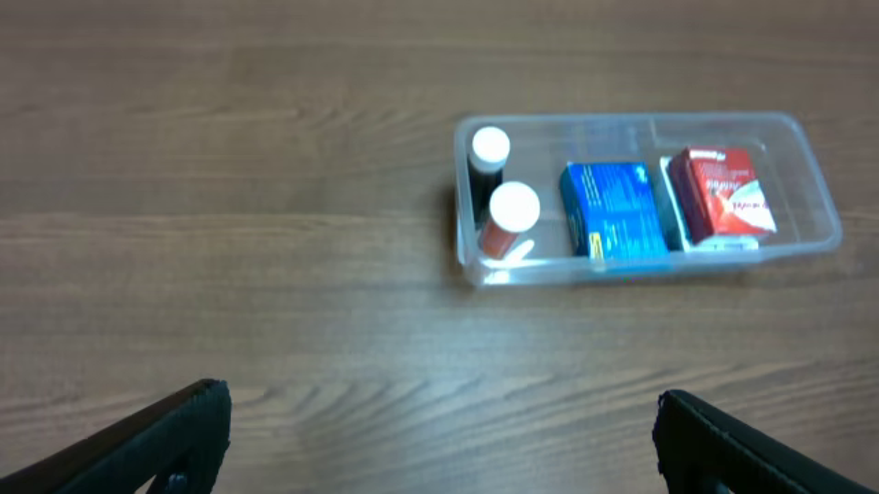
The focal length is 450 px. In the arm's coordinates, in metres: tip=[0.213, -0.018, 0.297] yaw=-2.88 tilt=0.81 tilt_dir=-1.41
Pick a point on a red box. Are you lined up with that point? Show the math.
Red box: at (712, 173)
Spot straight below the gripper: (401, 408)
Error right in the picture ≈ 0.269 m
Error up in the picture ≈ 0.201 m
Picture right, in the arm's axes = (cos(yaw), sin(yaw)) = (cos(-2.88), sin(-2.88)) = (-0.966, -0.259)
Picture up, in the arm's axes = (-sin(yaw), cos(yaw)) = (0.259, -0.966)
Move = error right × picture right + error up × picture up = 0.269 × (-0.966, -0.259) + 0.201 × (0.259, -0.966) = (-0.208, -0.264) m
Target = tip + move = (0.213, -0.018) + (-0.208, -0.264) = (0.005, -0.282) m
Length of the move = √((-0.208)² + (-0.264)²) = 0.336 m
Lined up (within 0.02 m)? 0.336 ≥ 0.02, so no
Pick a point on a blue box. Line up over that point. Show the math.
Blue box: at (606, 187)
Spot straight below the gripper: (401, 408)
Error right in the picture ≈ 0.188 m
Error up in the picture ≈ 0.204 m
Picture right, in the arm's axes = (cos(yaw), sin(yaw)) = (cos(-2.88), sin(-2.88)) = (-0.966, -0.259)
Picture up, in the arm's axes = (-sin(yaw), cos(yaw)) = (0.259, -0.966)
Move = error right × picture right + error up × picture up = 0.188 × (-0.966, -0.259) + 0.204 × (0.259, -0.966) = (-0.129, -0.246) m
Target = tip + move = (0.213, -0.018) + (-0.129, -0.246) = (0.084, -0.264) m
Length of the move = √((-0.129)² + (-0.246)²) = 0.278 m
Lined up to begin with (within 0.02 m)? 0.278 ≥ 0.02, so no
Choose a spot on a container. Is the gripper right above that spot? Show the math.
Container: at (554, 139)
Spot straight below the gripper: (401, 408)
Error right in the picture ≈ 0.125 m
Error up in the picture ≈ 0.228 m
Picture right, in the arm's axes = (cos(yaw), sin(yaw)) = (cos(-2.88), sin(-2.88)) = (-0.966, -0.259)
Picture up, in the arm's axes = (-sin(yaw), cos(yaw)) = (0.259, -0.966)
Move = error right × picture right + error up × picture up = 0.125 × (-0.966, -0.259) + 0.228 × (0.259, -0.966) = (-0.062, -0.253) m
Target = tip + move = (0.213, -0.018) + (-0.062, -0.253) = (0.151, -0.271) m
Length of the move = √((-0.062)² + (-0.253)²) = 0.260 m
Lined up (within 0.02 m)? 0.260 ≥ 0.02, so no
